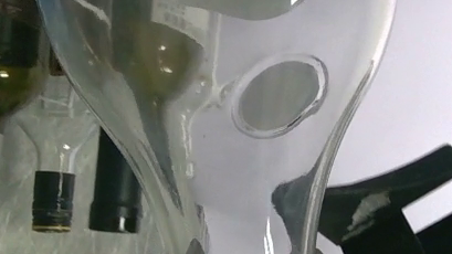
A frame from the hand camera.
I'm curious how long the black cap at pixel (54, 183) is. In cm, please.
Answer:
5
